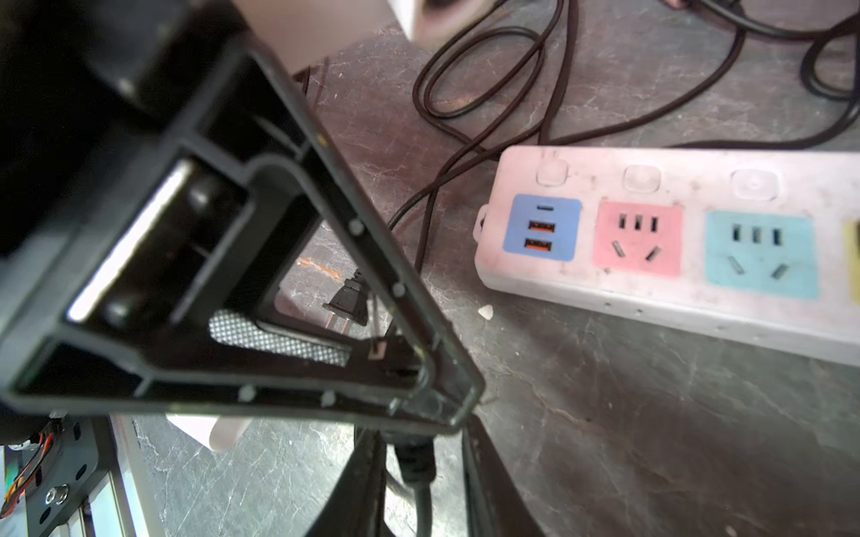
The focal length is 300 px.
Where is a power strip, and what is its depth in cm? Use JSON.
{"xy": [712, 243], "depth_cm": 12.9}
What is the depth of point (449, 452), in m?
0.159
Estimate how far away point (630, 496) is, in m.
0.131
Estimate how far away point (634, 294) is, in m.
0.132
